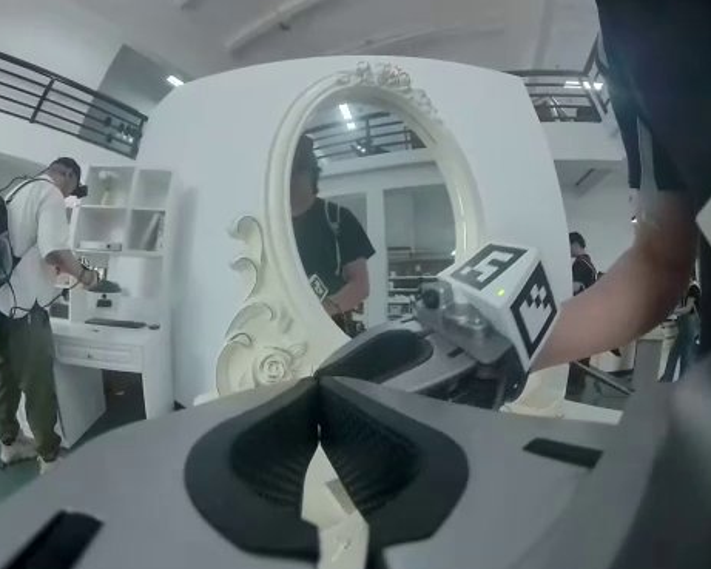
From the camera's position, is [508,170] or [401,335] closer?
[401,335]

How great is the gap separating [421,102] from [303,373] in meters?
0.670

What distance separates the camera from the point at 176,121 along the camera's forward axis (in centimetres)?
178.2

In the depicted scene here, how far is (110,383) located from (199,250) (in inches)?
51.80

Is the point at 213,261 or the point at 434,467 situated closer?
the point at 434,467

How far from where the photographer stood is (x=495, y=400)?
179 mm

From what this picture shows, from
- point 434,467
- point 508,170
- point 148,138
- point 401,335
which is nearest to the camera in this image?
point 434,467

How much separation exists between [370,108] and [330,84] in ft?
0.462

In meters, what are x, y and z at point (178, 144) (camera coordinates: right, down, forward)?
(-1.740, -1.429, 1.673)

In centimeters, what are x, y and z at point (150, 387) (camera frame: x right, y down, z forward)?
(-117.2, 64.7, 99.2)

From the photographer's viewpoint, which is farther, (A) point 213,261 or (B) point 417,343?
(A) point 213,261

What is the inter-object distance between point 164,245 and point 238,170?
0.738 meters

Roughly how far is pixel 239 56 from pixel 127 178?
14.849 ft

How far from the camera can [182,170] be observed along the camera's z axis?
156.6 cm

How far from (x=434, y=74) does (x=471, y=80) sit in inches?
7.62

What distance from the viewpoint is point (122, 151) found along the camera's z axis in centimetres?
199.9

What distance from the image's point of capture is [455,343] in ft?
0.579

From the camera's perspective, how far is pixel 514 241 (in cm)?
82.1

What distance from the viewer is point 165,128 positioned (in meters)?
1.866

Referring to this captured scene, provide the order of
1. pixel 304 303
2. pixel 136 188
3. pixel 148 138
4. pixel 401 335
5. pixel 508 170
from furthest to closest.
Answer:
pixel 148 138, pixel 136 188, pixel 508 170, pixel 304 303, pixel 401 335

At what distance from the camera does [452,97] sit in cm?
90.9

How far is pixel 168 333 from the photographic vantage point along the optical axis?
1330 millimetres

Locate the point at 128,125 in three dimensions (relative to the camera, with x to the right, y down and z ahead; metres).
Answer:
(-3.304, -2.408, 2.001)
